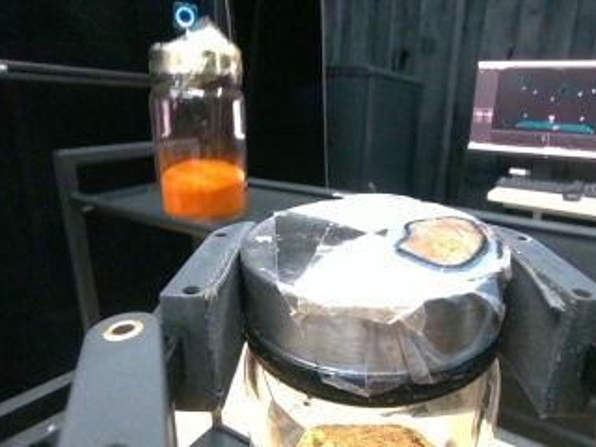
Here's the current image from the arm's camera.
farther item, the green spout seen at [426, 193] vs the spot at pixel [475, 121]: Not in this picture
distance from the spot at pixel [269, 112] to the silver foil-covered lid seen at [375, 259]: 1.38 m
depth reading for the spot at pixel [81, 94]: 1.15 m
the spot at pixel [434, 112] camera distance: 2.21 m
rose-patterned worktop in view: No
